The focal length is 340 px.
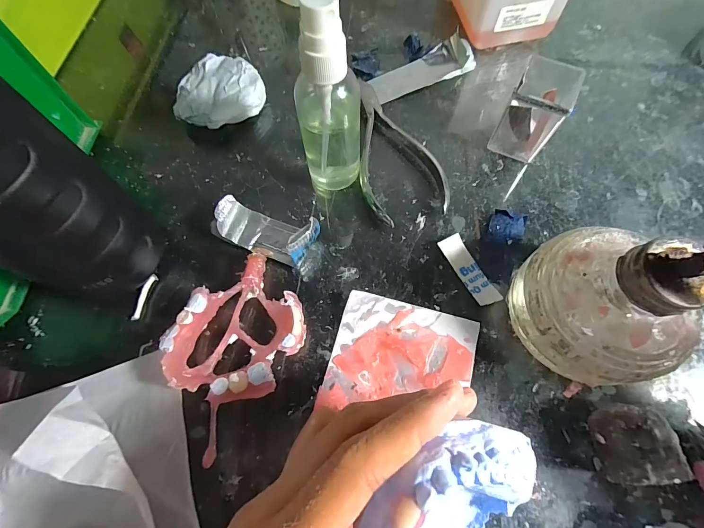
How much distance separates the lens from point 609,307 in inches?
5.87

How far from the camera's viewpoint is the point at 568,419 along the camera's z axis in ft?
0.586

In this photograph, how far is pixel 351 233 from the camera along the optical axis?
0.224 meters

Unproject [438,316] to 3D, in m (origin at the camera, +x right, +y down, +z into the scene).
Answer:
(0.049, 0.030, 0.197)

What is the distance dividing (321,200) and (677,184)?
0.239 metres

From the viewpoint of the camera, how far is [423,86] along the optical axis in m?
0.268

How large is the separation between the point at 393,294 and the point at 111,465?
0.513ft

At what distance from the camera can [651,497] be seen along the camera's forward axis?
0.164 meters

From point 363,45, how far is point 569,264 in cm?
23.7

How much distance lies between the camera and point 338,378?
7.37 inches

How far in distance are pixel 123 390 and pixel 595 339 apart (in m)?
0.235

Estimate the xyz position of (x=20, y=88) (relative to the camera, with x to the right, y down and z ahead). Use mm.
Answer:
(-192, -102, 199)

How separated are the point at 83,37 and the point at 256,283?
0.917 ft

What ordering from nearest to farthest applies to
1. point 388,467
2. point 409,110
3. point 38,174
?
point 388,467 < point 38,174 < point 409,110

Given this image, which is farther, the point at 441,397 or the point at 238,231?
the point at 238,231

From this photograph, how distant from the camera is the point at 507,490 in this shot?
11.5 centimetres

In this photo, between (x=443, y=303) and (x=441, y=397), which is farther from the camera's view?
(x=443, y=303)

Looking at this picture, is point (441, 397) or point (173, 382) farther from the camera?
point (173, 382)

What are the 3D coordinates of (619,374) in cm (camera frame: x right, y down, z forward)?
(11.8, 4.9, 15.2)

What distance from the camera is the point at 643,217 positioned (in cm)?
22.2

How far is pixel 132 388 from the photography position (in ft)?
0.609

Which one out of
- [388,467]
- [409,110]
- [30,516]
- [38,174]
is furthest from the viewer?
[409,110]

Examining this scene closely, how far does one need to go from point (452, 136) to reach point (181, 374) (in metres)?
0.231
